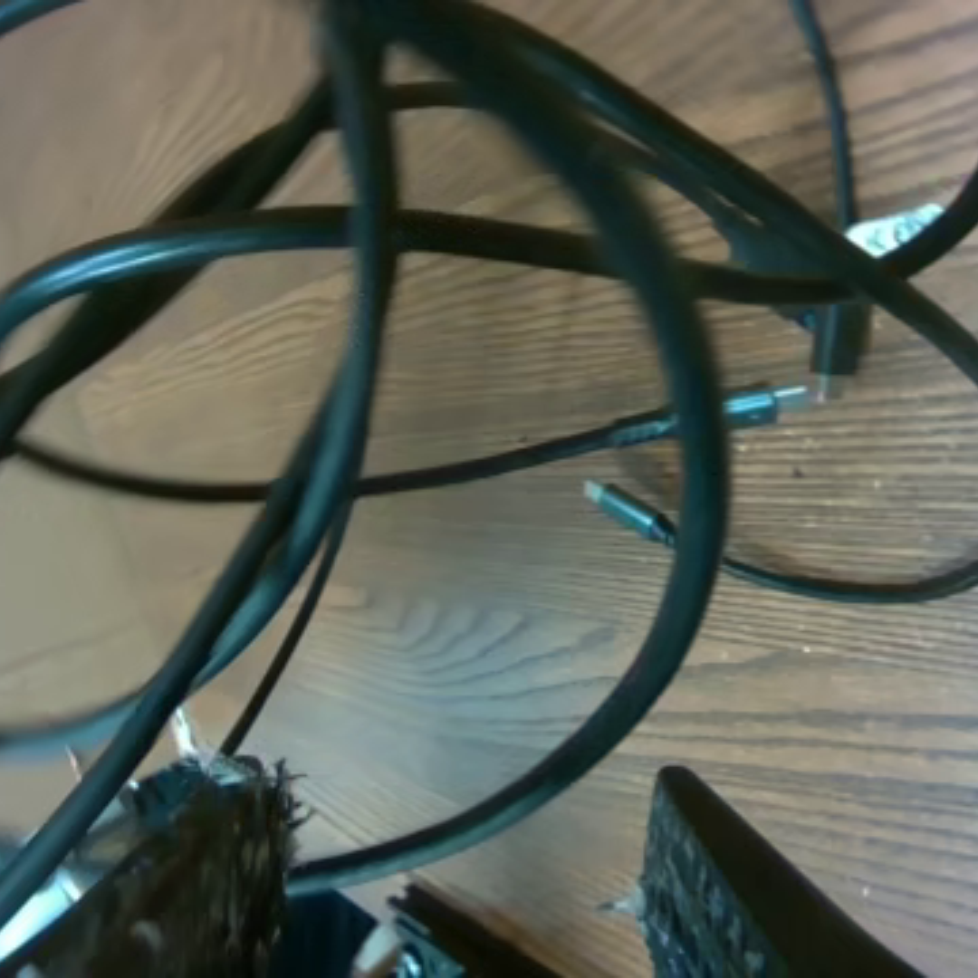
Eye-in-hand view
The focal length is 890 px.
Operator: how far is the hand from the small plug at pixel (642, 520) at the finger tips
Robot: 214 millimeters
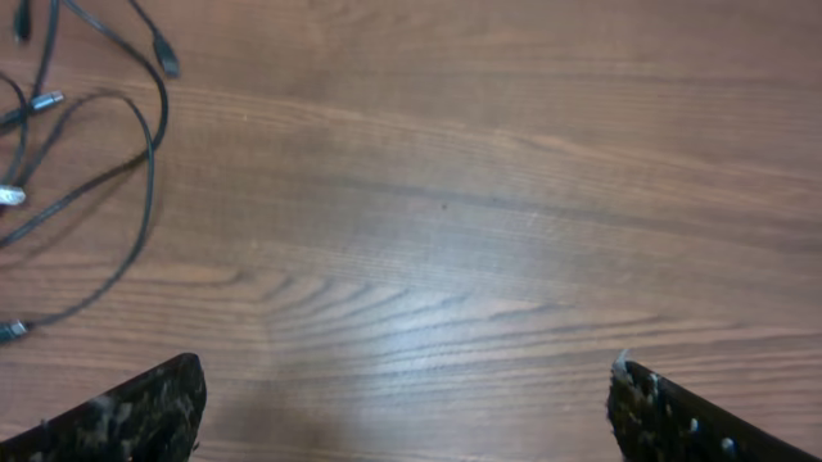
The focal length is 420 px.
Operator: how far is the hand from the small plug at pixel (167, 58) at the finger tips
Robot: 400 millimeters
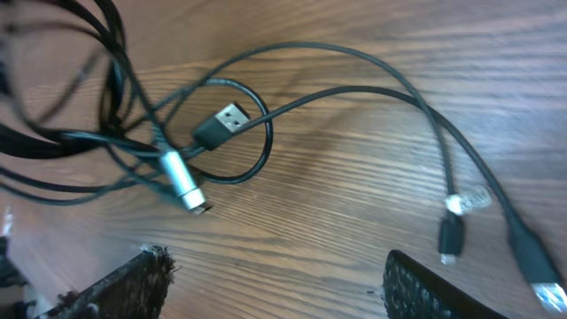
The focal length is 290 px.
Operator: how far is the hand from the plug at pixel (452, 229) at the finger tips
Robot: 128 millimeters
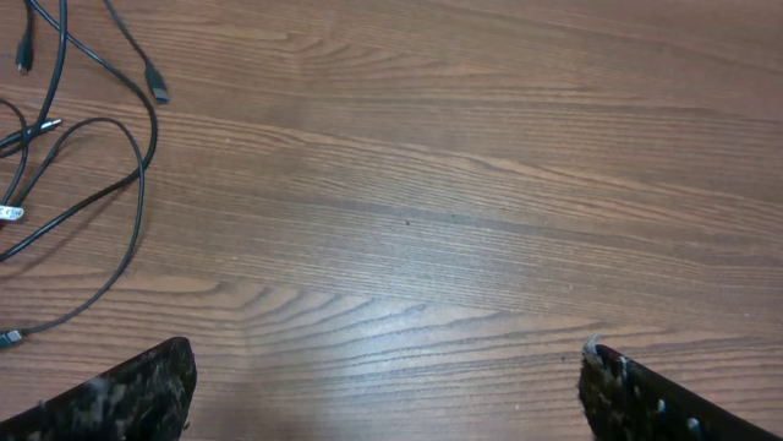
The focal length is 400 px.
Operator: how far is the hand from the small plug at pixel (155, 85) at the finger tips
Robot: 410 millimeters
